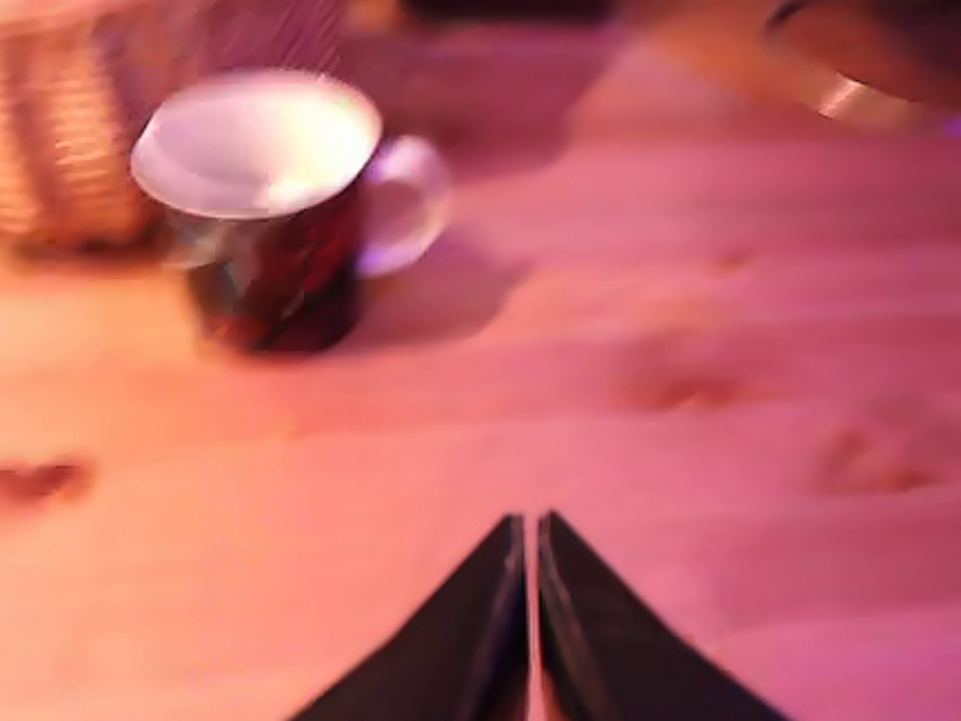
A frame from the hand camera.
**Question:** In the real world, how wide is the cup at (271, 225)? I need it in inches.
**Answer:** 3.9 in.

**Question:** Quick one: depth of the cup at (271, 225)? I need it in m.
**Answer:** 0.344 m.

